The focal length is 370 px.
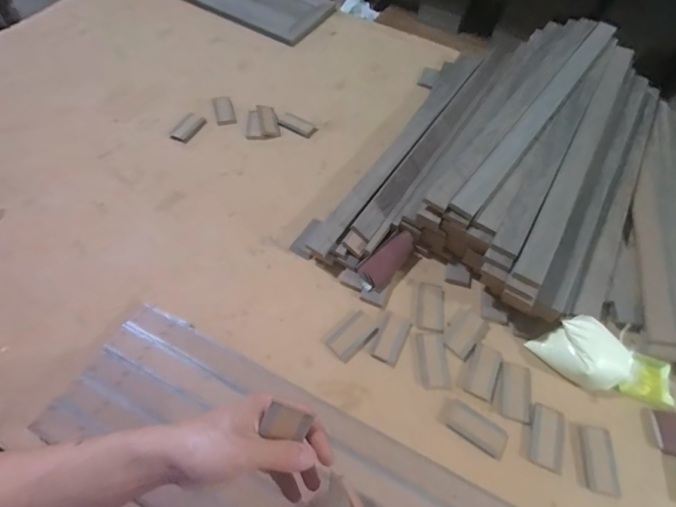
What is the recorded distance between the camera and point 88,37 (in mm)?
963

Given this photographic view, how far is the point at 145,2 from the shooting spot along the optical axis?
0.932m

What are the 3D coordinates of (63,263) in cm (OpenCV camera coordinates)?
(-45.0, 1.6, 60.0)

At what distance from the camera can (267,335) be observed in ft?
1.894

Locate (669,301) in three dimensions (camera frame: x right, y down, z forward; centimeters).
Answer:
(55.9, 8.1, 61.9)

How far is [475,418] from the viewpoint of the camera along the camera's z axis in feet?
1.736

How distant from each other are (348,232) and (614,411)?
48.3 cm

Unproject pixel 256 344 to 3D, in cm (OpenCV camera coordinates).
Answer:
(-12.6, 14.1, 57.0)

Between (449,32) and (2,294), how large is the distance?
2231mm

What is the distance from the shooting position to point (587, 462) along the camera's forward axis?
50.3 cm

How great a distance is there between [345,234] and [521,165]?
1.077 ft

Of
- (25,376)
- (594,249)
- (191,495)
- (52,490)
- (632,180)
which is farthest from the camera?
(632,180)

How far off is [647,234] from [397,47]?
70.0 centimetres

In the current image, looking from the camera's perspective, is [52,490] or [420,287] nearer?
[52,490]

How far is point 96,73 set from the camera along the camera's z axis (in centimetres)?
98.1

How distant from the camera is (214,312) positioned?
1.953 feet

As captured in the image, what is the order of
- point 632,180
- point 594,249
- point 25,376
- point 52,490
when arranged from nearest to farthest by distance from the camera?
point 52,490 → point 25,376 → point 594,249 → point 632,180

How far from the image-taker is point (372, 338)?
576mm

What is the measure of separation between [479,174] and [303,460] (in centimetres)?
50.5

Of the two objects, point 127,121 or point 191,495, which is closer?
point 191,495

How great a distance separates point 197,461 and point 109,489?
7.9 centimetres

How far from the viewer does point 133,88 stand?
80.5 cm
